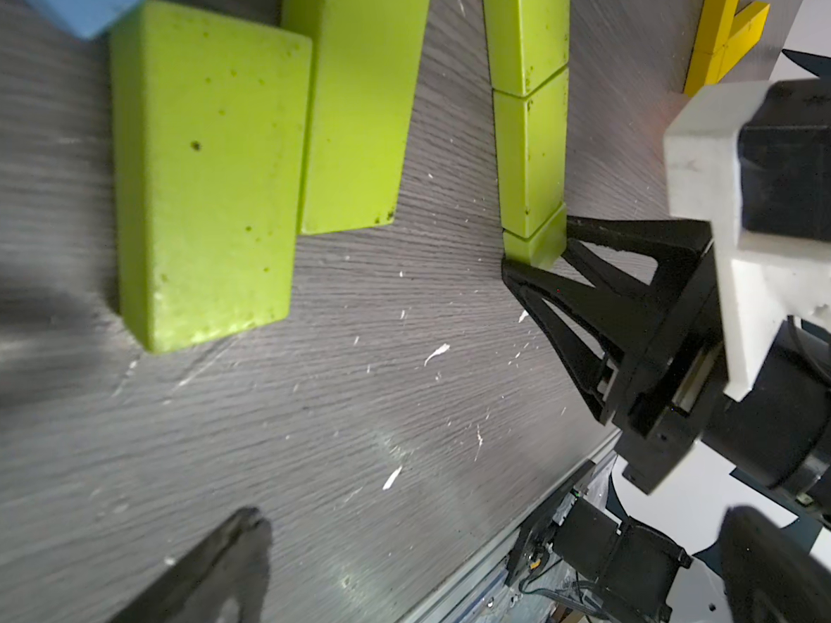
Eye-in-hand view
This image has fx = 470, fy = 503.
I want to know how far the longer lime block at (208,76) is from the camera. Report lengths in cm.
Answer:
8.1 centimeters
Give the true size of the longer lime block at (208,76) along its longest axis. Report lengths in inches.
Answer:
2.3 inches
